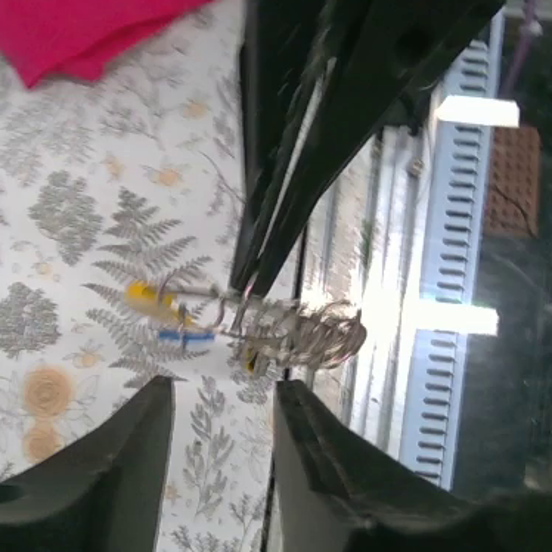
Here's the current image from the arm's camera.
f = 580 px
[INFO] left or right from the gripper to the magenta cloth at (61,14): left
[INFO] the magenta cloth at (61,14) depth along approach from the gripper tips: 373 mm
